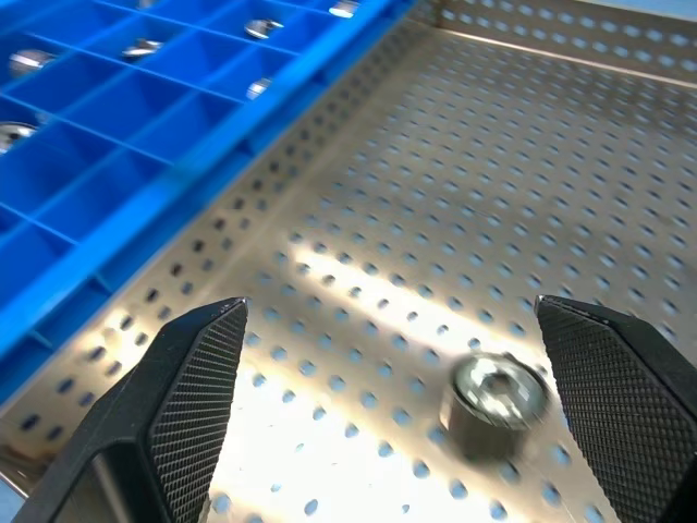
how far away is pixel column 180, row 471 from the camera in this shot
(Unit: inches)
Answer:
2.5 inches
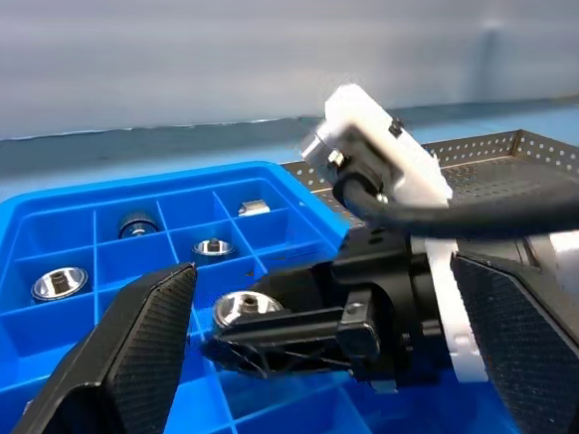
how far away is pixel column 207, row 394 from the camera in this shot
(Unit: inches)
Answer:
8.2 inches
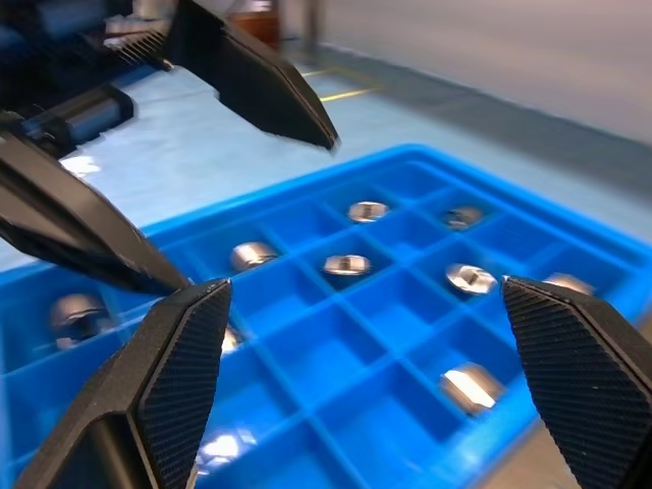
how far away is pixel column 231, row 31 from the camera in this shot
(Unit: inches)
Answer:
5.7 inches
